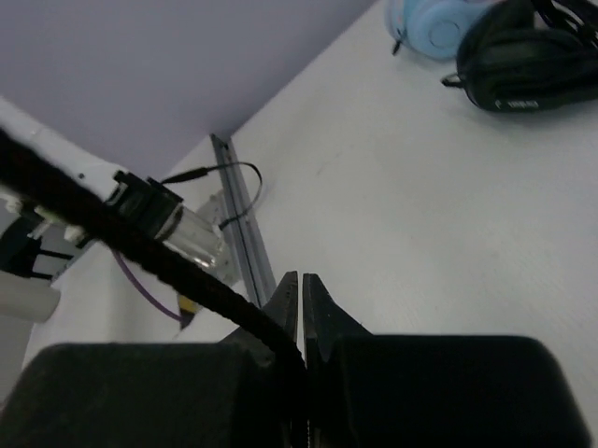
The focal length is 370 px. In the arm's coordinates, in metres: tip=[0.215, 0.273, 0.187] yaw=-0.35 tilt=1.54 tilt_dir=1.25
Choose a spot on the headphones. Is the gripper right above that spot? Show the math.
Headphones: at (433, 27)
Spot straight below the gripper: (455, 392)
Error right in the picture ~ 0.095 m, ignoring height (the point only appears left of the landing spot because of the viewpoint)
Error up in the picture ~ 0.360 m
Picture right, in the arm's axes = (cos(yaw), sin(yaw)) = (cos(-0.35), sin(-0.35)) = (0.939, -0.343)
Picture up, in the arm's axes = (-sin(yaw), cos(yaw)) = (0.343, 0.939)
Move = error right * picture right + error up * picture up = 0.095 * (0.939, -0.343) + 0.360 * (0.343, 0.939) = (0.213, 0.305) m
Goal = tip + move = (0.215, 0.273) + (0.213, 0.305) = (0.428, 0.578) m
Length of the move = sqrt(0.213**2 + 0.305**2) = 0.372 m
Lined up (within 0.02 m)? 0.372 >= 0.02, so no
